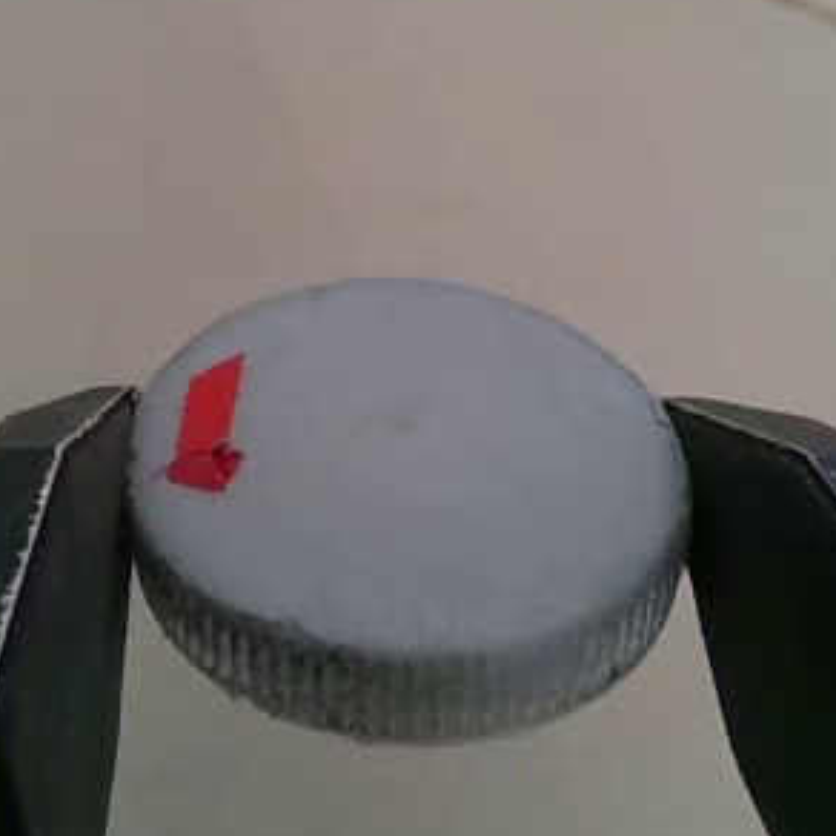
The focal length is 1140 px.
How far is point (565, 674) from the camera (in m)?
0.08
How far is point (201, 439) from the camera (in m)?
0.09
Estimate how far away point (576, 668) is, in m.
0.08
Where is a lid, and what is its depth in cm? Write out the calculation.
Location: (407, 493)
Endpoints: (130, 511), (688, 511)
Size in pixels = 688 - 130 = 558 px
Real size ≈ 4.3 cm
Distance from the camera = focal length · real size / size in pixels = 1140 · 4.3 / 558 = 8.8 cm
